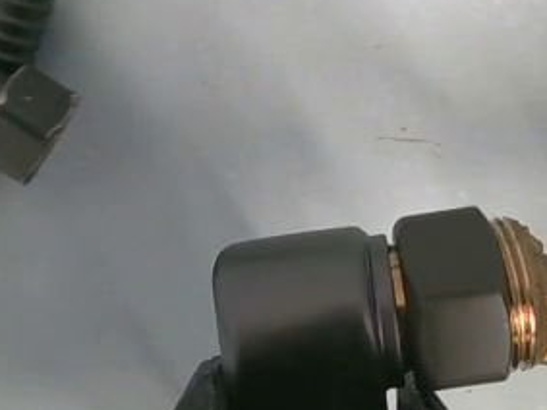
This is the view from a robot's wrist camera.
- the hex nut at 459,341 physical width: 0.015 m
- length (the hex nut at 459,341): 0.027 m
